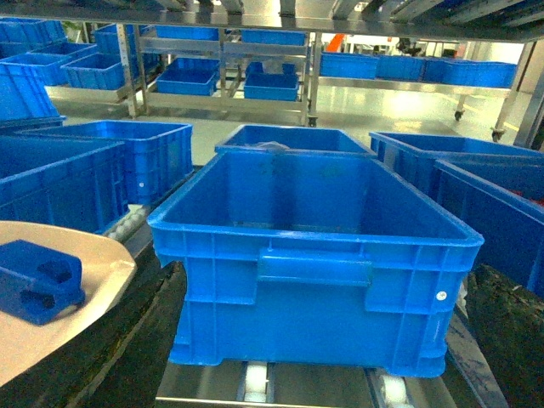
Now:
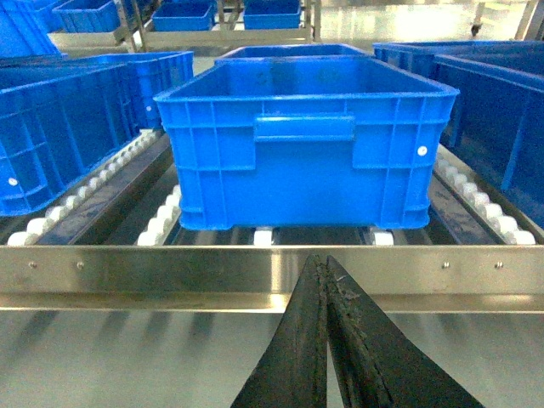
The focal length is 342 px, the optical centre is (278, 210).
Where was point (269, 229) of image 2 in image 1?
[264, 363]
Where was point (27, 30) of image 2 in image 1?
[29, 93]
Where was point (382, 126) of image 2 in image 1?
[401, 270]
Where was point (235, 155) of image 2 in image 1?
[233, 288]
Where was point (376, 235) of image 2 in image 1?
[386, 380]
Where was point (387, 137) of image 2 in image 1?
[404, 280]
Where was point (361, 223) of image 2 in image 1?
[369, 365]
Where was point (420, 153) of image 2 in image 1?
[439, 298]
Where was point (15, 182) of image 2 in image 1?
out of view
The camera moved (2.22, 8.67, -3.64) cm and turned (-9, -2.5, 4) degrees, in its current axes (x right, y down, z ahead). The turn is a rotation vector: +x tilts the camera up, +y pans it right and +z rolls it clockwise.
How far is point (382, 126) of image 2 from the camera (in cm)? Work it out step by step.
Same point in image 1: (401, 270)
Lens distortion: small
With the camera's turn undone = (401, 270) rotated by (9, 2.5, -4) degrees = (418, 207)
Parallax in y = 207 − 126 = 81 px
Pixels from centre = 207 − 210 = -3 px
Depth = (focal length × move down − pixels from centre × move ahead) ÷ parallax = (342 × 8.67 − (-3) × (-3.64)) ÷ 81 = (2965.14 − 10.92) ÷ 81 = 2954.22 ÷ 81 = 36.5 cm
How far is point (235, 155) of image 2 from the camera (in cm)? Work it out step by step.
Same point in image 1: (233, 288)
Lens distortion: small
With the camera's turn undone = (233, 288) rotated by (9, 2.5, -4) degrees = (253, 235)
Parallax in y = 235 − 155 = 80 px
Pixels from centre = 235 − 210 = 25 px
Depth = (focal length × move down − pixels from centre × move ahead) ÷ parallax = (342 × 8.67 − 25 × (-3.64)) ÷ 80 = (2965.14 − (-91)) ÷ 80 = 3056.14 ÷ 80 = 38.2 cm
